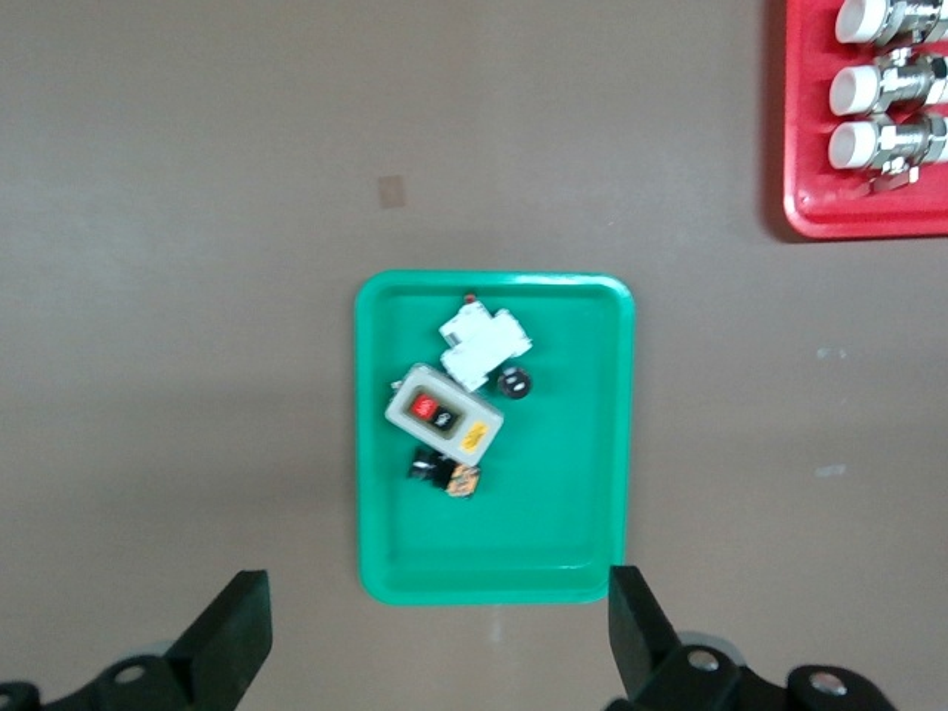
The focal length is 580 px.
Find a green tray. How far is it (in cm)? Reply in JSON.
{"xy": [538, 536], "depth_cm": 59.4}
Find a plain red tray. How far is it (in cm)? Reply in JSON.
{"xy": [827, 206], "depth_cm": 56.6}
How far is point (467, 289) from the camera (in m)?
0.55
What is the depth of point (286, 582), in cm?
58.7
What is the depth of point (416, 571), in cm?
58.8
